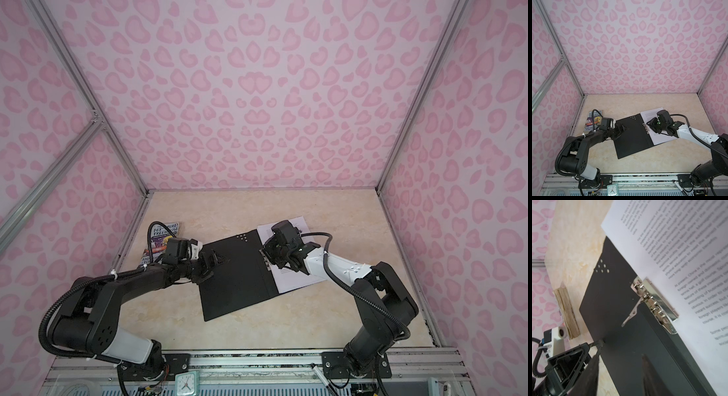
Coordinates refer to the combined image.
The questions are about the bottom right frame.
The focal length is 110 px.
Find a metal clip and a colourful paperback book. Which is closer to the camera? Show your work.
Metal clip: pixel (653, 301), depth ≈ 17.1 cm
Colourful paperback book: pixel (566, 312), depth ≈ 42.7 cm
Depths: 17.1 < 42.7
Closer to the camera: metal clip
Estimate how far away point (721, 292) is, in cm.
11.5
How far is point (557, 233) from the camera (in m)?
0.407
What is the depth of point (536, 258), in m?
0.624
